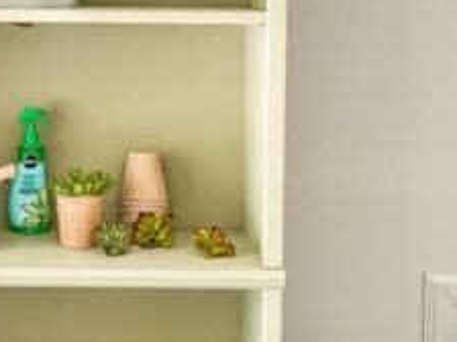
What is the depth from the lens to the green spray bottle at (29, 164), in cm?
201.6
